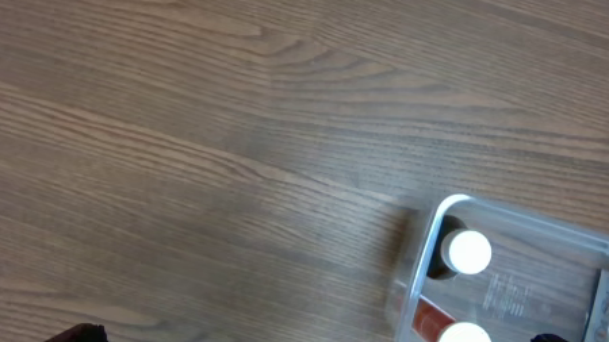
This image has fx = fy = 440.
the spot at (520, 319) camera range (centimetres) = 40.0
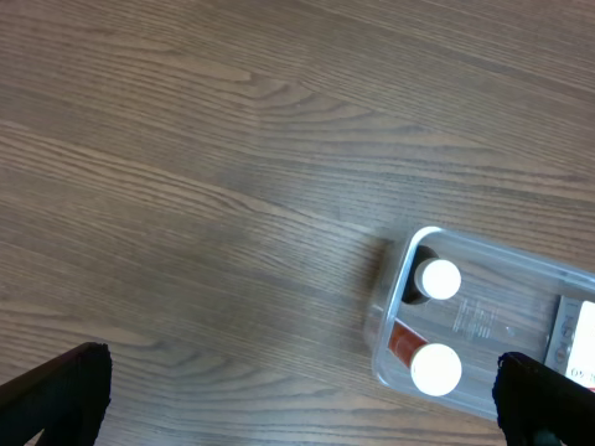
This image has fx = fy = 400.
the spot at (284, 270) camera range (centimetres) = 40.3
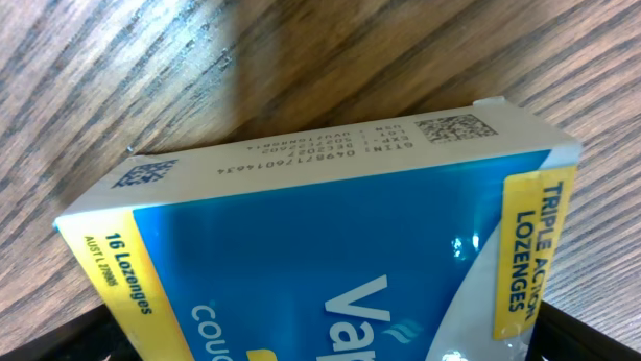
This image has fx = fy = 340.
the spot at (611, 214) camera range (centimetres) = 9.1
